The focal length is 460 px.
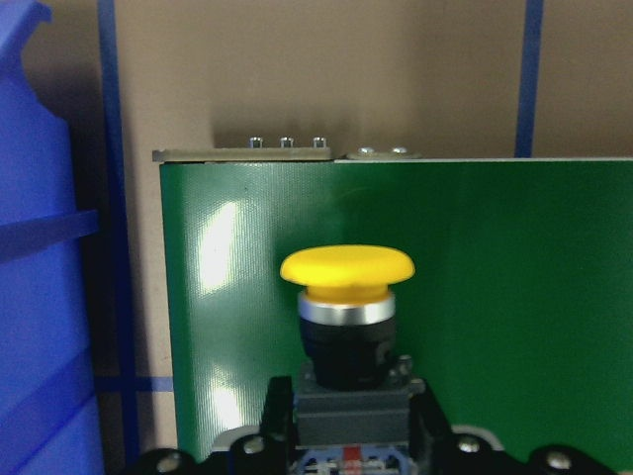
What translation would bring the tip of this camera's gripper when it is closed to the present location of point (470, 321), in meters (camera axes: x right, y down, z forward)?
(0.058, -0.019, 0.054)

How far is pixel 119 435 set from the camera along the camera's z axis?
0.983ft

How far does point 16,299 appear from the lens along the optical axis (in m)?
0.212

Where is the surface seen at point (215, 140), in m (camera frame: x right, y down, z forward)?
(-0.061, -0.058, 0.268)

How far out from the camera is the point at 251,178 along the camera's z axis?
0.204m

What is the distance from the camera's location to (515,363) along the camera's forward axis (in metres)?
0.217

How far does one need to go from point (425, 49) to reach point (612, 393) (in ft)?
0.663

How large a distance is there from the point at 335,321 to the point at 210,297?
0.326ft

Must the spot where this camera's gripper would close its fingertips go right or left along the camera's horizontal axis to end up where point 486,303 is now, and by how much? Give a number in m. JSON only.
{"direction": "right", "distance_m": 0.065}

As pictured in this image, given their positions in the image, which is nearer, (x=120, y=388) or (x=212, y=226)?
(x=212, y=226)

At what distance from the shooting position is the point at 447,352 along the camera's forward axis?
217 millimetres

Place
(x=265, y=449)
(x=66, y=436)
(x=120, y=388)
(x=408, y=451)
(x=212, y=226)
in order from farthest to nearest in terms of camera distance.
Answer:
(x=120, y=388) → (x=66, y=436) → (x=212, y=226) → (x=408, y=451) → (x=265, y=449)

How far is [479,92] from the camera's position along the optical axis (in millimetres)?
263

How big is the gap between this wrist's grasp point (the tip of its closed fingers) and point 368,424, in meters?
0.032

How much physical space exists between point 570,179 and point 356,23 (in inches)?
5.59

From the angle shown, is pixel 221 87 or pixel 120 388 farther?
pixel 120 388

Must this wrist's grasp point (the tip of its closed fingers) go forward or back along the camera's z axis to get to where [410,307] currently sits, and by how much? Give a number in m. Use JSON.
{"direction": "forward", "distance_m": 0.053}

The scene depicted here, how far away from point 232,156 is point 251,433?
0.121 metres

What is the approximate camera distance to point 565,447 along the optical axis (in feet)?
0.352

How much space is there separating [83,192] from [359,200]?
173 mm

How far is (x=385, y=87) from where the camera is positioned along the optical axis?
263mm

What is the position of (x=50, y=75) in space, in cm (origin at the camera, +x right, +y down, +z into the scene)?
(-15.5, -9.4, 26.4)

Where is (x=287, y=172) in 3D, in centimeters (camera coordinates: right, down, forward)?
(-1.4, -3.0, 20.3)

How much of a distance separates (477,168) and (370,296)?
9.9 cm

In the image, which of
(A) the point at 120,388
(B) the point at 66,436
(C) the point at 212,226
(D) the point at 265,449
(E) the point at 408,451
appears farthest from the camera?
(A) the point at 120,388

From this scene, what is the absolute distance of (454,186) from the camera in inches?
8.05
